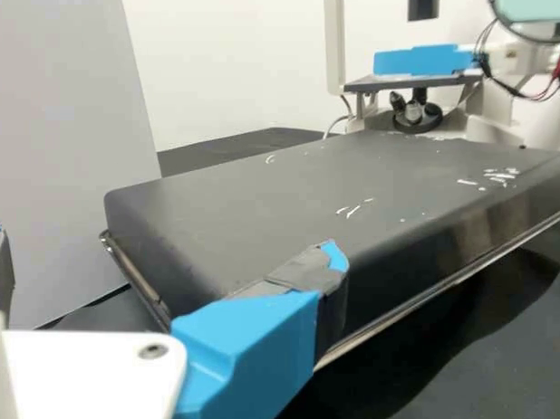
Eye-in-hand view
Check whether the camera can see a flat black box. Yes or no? Yes
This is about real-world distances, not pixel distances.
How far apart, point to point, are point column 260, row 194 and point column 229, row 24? About 119.8 centimeters
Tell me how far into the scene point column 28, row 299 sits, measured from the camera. About 40.1 centimeters
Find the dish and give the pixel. No dish in view
